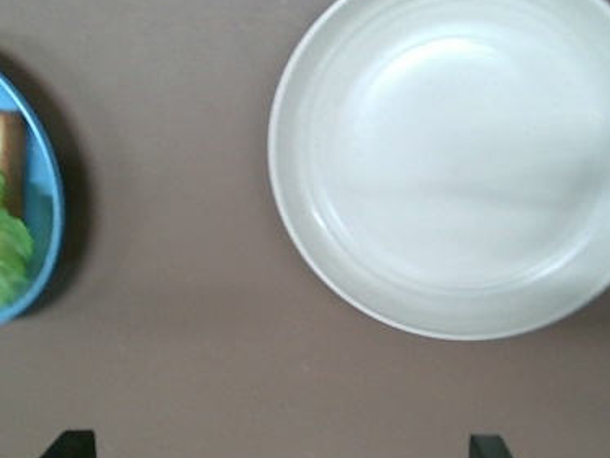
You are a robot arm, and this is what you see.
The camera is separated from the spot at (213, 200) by 0.389 metres.
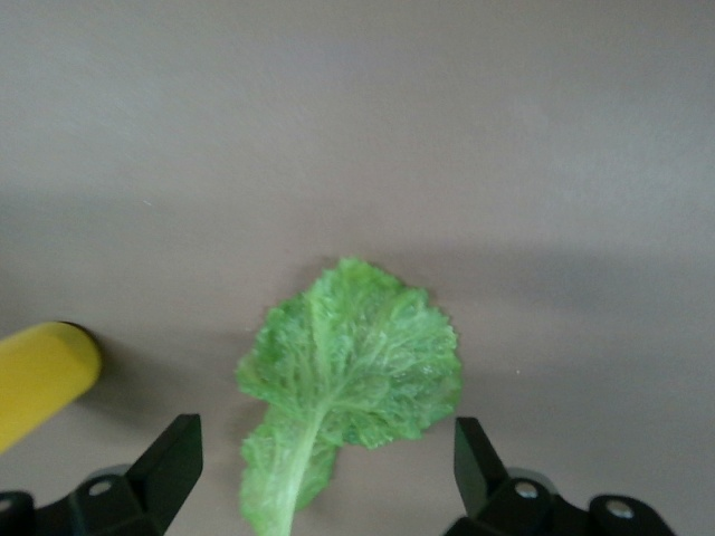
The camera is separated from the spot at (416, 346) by 0.245 metres.
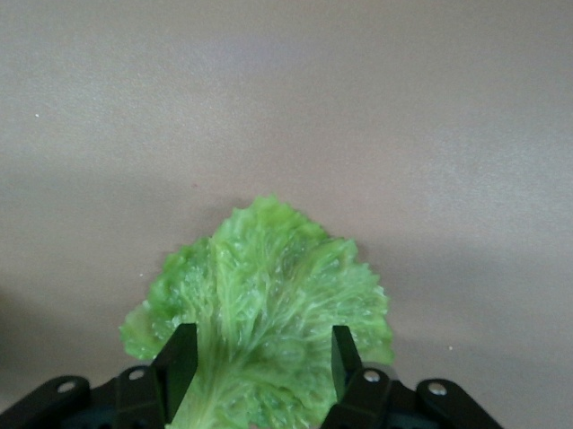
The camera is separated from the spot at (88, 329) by 0.174 metres.
